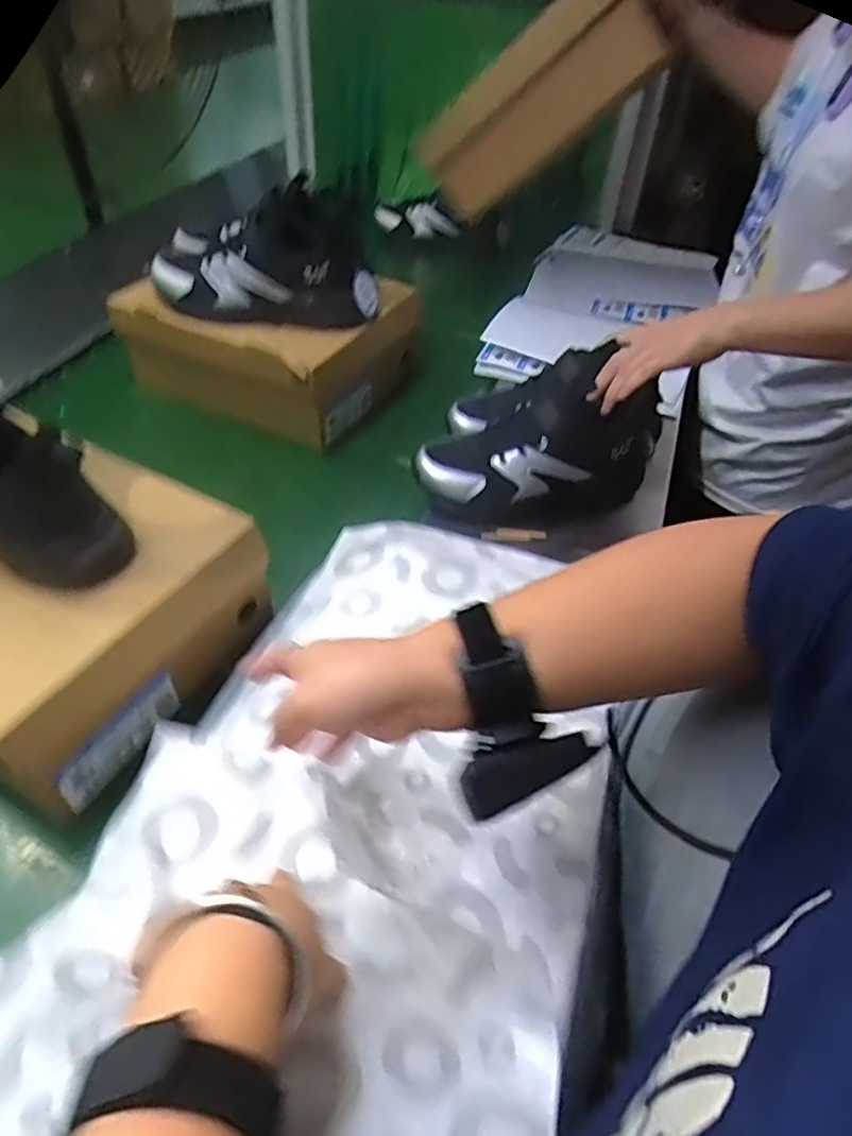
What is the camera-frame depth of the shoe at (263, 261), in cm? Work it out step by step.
Opposite edges: (148, 273), (375, 275)
True span parallel to the image plane ≈ 24.8 cm
Span in the image = √((375 − 148)² + (275 − 273)²) = 227 px
Focal length ≈ 670 px
Distance from the camera = focal length × true span ÷ span in the image = 670 × 24.8 ÷ 227 = 73.2 cm
